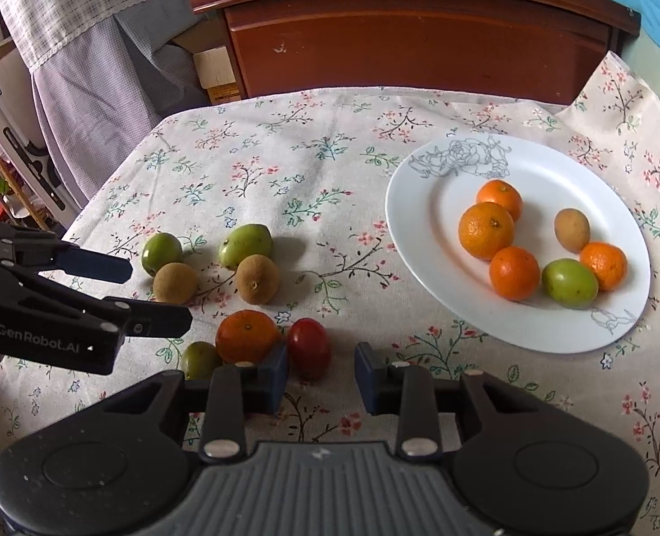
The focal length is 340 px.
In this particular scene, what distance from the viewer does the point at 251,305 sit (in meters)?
0.196

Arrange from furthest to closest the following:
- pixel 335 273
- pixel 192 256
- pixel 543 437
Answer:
pixel 192 256 → pixel 335 273 → pixel 543 437

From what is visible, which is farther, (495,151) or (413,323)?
(495,151)

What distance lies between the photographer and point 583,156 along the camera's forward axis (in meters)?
0.251

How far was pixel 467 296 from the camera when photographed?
0.565 ft

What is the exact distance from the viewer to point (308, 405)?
0.519 feet

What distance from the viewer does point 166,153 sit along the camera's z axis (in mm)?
349

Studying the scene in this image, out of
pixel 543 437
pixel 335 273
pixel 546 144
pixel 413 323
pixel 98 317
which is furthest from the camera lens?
pixel 546 144

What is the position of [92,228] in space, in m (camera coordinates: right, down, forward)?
(-0.242, -0.041, 0.281)

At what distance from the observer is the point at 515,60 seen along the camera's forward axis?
267 mm

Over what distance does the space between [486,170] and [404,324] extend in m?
0.156

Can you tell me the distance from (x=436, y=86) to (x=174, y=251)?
31.7cm

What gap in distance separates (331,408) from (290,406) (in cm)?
2.1

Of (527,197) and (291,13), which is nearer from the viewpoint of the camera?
(527,197)

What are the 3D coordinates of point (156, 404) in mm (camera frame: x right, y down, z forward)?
(-41, 32, 67)

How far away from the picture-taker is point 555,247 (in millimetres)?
192

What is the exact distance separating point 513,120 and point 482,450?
351 millimetres

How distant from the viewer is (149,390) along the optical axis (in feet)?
0.255

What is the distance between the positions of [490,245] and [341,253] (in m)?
0.094

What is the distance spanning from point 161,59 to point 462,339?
0.597m

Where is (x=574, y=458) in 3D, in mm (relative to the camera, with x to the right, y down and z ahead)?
(48, 37, 45)

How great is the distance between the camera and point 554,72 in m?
0.258

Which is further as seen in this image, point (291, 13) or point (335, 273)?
point (291, 13)
